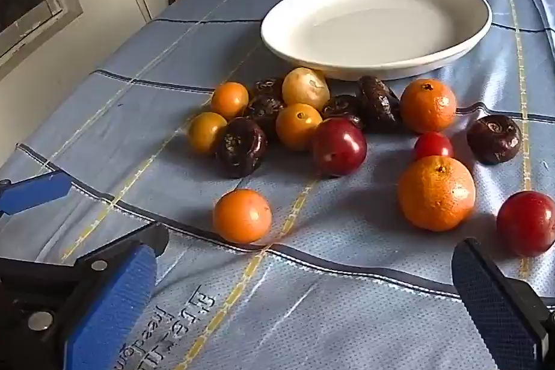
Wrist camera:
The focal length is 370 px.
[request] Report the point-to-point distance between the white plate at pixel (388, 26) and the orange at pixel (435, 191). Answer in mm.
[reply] 276 mm
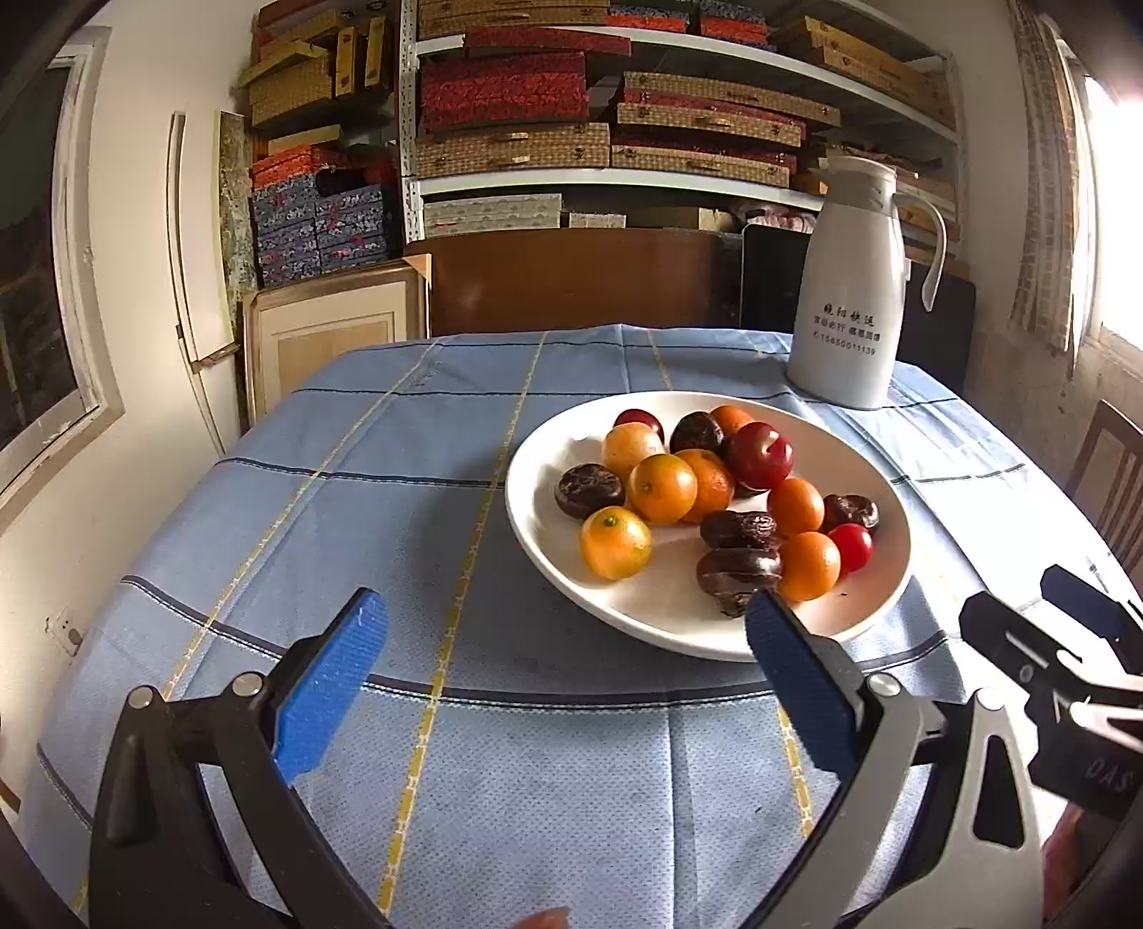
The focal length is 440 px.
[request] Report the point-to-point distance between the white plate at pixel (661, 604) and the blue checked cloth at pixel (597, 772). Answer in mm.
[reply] 89 mm
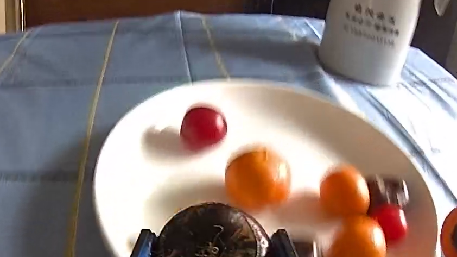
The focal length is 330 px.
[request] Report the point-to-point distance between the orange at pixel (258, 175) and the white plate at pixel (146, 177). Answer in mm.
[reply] 86 mm
